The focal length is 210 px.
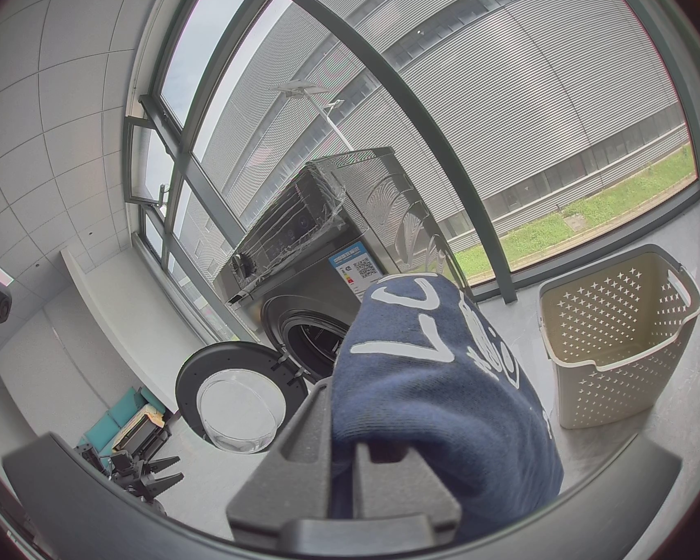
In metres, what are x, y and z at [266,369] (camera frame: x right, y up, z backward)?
(-0.258, -0.283, -0.609)

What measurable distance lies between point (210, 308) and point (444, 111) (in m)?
3.762

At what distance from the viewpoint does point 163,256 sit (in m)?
2.801

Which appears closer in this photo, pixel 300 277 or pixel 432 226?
pixel 300 277

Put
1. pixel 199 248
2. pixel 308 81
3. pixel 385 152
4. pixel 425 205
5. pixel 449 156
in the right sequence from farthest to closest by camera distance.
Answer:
pixel 199 248, pixel 308 81, pixel 449 156, pixel 425 205, pixel 385 152

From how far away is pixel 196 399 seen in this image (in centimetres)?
53.6

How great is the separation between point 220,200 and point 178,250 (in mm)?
1548

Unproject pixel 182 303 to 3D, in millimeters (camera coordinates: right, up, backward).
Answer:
(-2975, -452, -3144)

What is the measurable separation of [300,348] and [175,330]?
3.789 meters

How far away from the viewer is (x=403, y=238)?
364 mm

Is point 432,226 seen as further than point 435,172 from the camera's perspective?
No

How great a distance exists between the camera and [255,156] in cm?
114.8

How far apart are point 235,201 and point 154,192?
175.9cm

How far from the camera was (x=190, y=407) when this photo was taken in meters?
0.529

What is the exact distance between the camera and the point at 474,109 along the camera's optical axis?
623mm

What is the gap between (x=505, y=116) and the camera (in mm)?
588

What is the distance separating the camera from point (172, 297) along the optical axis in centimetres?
304.2

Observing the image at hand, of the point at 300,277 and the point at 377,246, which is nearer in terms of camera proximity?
the point at 377,246

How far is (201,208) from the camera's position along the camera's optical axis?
1.663 m

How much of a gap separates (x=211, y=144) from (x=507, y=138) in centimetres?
184.8

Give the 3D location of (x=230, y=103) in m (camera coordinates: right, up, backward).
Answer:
(-0.755, 1.129, -0.969)

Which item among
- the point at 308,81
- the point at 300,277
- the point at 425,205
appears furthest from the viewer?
the point at 308,81

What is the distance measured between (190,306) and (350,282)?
4.105 m
